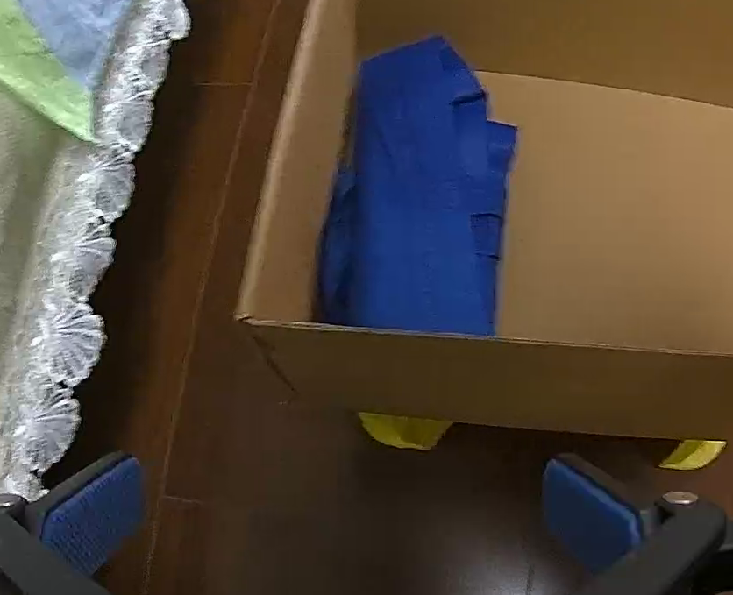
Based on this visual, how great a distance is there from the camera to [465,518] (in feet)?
1.591

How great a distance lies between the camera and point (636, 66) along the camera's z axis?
355mm

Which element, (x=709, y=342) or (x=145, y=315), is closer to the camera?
(x=709, y=342)

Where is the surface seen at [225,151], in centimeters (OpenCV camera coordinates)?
(-11.9, -12.6, 55.0)

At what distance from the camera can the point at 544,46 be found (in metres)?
0.353

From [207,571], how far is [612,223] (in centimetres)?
38.7

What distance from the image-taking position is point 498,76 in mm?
378

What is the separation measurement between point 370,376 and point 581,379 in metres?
0.078

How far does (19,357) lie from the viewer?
27.3 cm

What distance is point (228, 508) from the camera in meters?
0.497

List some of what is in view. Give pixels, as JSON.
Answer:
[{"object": "blue shopping bag", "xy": [416, 202]}]

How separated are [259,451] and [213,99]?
12.31 inches

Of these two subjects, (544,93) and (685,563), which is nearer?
(685,563)

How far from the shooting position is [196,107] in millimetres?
571

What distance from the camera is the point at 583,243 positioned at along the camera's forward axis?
1.090ft

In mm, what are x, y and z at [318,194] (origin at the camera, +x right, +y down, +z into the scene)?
(-20, -44, 278)

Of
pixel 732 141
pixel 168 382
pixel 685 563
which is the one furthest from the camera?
pixel 168 382

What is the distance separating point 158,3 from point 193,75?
206mm
